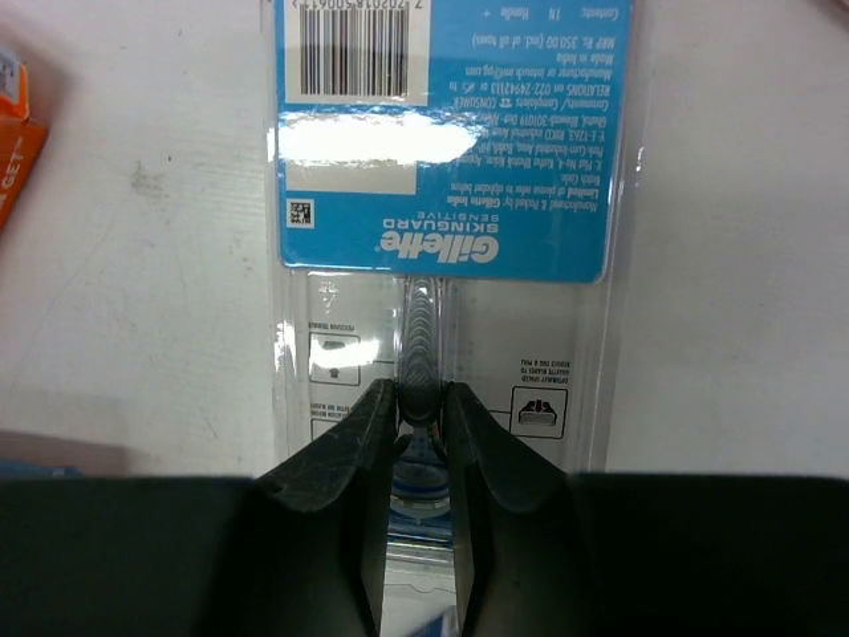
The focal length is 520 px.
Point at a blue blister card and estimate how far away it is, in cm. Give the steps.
Location: (449, 129)
Edge pixels: (277, 141), (618, 141)
Span in pixels = 618 - 277 = 341 px
Physical span: about 7.9 cm
Depth = focal length * physical span / span in pixels = 520 * 7.9 / 341 = 12.0 cm
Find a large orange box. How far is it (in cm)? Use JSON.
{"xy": [21, 136], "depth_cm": 22.4}
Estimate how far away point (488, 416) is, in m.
0.109
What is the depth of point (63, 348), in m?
0.254
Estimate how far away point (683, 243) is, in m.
0.218
